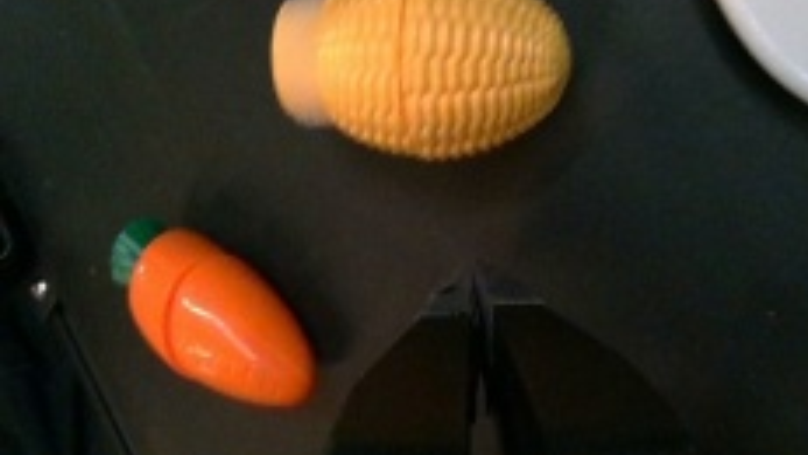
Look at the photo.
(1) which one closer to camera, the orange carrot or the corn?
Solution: The corn
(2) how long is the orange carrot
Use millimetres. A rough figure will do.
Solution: 76 millimetres
